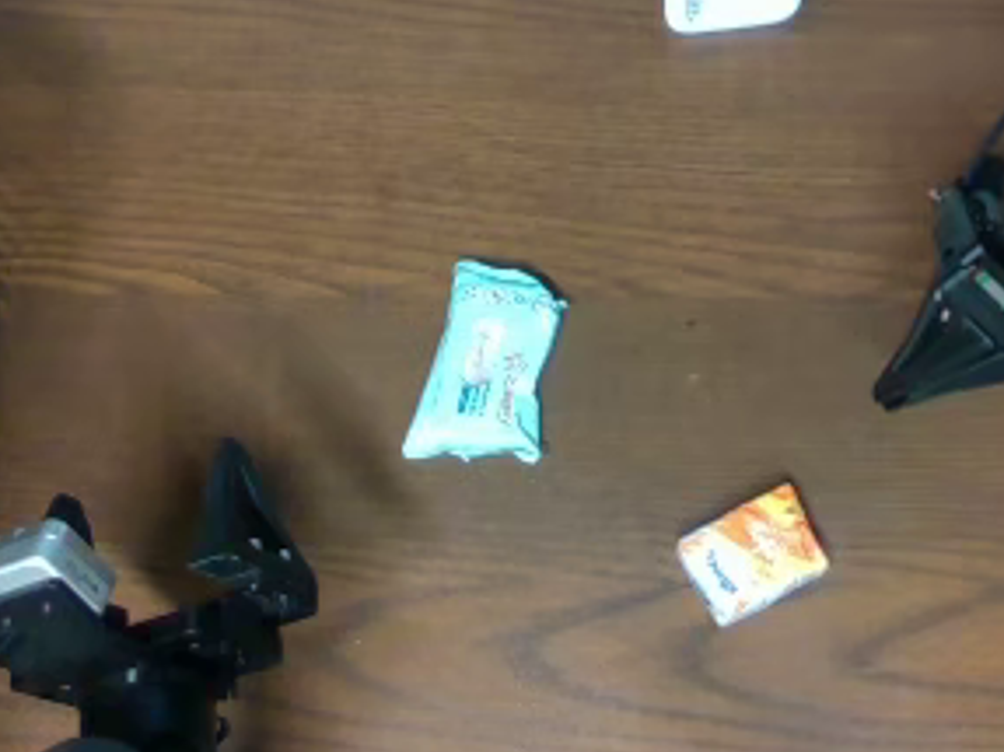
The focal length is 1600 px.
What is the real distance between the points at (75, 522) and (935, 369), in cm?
42.4
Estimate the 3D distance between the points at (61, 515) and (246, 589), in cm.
12.3
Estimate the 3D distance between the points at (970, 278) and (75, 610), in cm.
43.2
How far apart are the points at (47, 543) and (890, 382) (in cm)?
41.8
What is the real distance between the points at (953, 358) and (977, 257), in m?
0.06
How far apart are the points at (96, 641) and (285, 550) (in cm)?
9.0
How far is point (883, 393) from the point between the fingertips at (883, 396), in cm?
0.9
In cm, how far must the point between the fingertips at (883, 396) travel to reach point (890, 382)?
1.3
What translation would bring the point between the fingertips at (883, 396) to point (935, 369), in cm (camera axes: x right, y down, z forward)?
2.0, -1.4, -3.5
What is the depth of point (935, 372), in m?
0.80
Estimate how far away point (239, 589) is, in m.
0.69
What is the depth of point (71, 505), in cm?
76.1
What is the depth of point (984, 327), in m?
0.77
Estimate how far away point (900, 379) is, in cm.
81.1
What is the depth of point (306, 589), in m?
0.72
